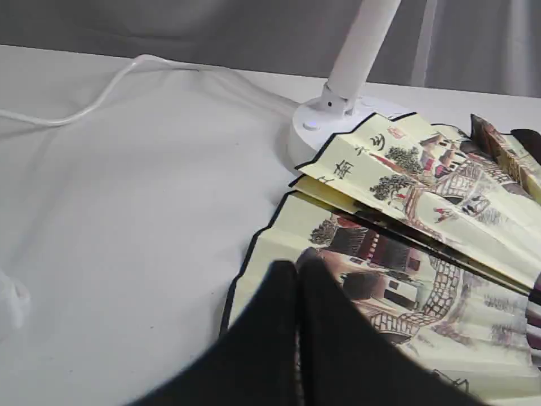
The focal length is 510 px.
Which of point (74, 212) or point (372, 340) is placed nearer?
point (372, 340)

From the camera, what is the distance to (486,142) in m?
0.512

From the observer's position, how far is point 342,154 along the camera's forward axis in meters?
0.437

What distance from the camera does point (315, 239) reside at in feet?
1.287

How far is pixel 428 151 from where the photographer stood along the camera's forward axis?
0.453m

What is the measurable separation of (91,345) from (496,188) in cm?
33.9

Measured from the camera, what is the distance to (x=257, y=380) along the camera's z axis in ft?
0.225

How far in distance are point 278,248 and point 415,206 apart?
0.383 feet

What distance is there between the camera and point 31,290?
0.333 m

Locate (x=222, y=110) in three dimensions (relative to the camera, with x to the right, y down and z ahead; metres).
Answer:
(-0.051, -0.100, 0.543)

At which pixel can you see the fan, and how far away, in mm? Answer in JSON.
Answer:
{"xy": [444, 225], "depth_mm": 395}

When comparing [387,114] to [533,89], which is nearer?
[387,114]

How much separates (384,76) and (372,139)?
84.8cm

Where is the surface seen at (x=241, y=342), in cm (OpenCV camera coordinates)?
(-0.4, 2.2, 8.1)

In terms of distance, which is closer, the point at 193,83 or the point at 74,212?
the point at 74,212

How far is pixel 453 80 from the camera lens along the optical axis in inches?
49.46

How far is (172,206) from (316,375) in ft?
1.145

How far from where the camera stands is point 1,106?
50.1 centimetres
